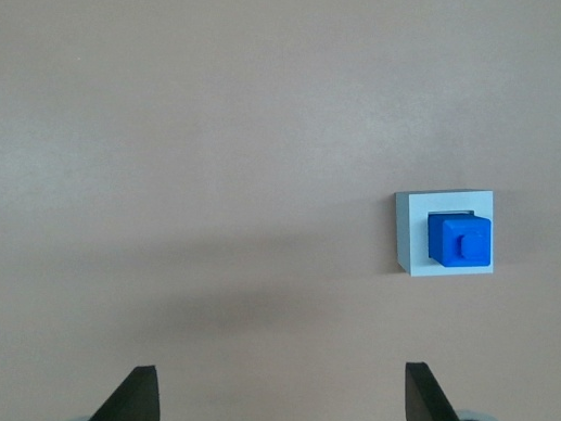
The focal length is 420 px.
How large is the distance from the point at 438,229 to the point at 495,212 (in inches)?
6.27

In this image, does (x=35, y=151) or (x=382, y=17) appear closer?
(x=382, y=17)

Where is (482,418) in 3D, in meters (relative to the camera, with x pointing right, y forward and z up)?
(0.270, 0.533, -0.279)

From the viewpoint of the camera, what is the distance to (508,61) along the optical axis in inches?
19.42

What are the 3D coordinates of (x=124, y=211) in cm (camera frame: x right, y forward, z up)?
(-20.0, 55.2, -0.1)

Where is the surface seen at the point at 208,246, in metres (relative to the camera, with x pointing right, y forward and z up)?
(-0.091, 0.546, -0.047)

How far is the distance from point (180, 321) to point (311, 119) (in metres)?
0.313

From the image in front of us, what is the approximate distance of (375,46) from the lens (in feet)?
1.662

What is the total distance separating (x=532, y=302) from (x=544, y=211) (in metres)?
0.119

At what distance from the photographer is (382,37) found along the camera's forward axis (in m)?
0.505

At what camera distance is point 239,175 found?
1.756 feet

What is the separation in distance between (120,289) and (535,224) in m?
0.542

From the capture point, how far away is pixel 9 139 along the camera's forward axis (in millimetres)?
558

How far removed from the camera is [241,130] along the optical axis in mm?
530

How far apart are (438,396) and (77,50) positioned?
57.9 centimetres

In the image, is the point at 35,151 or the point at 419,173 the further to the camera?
the point at 35,151

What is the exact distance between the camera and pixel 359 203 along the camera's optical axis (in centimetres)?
52.4

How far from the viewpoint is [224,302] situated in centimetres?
55.1

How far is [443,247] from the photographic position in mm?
392

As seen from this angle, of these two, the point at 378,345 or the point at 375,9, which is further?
the point at 378,345

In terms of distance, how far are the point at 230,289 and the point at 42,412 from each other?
315 millimetres
